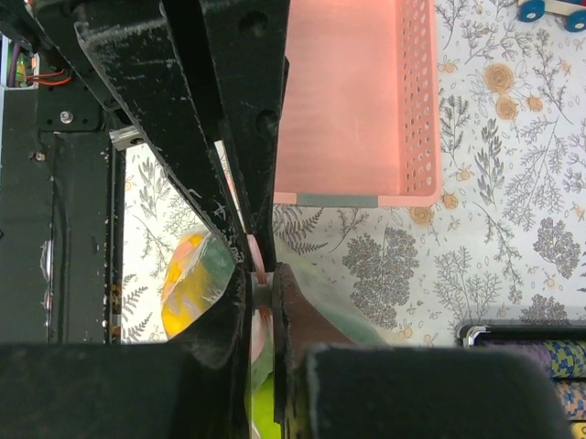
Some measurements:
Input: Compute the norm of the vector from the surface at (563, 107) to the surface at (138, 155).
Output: Approximately 53.3 centimetres
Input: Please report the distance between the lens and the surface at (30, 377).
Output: Approximately 3.0 centimetres
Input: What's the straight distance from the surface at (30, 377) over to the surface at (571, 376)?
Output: Approximately 54.9 centimetres
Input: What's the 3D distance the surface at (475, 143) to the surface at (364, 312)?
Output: Approximately 25.0 centimetres
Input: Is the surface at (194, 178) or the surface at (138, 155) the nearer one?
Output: The surface at (194, 178)
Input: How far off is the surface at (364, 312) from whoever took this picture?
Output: Approximately 46.0 centimetres
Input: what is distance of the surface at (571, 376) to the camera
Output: Approximately 44.5 centimetres
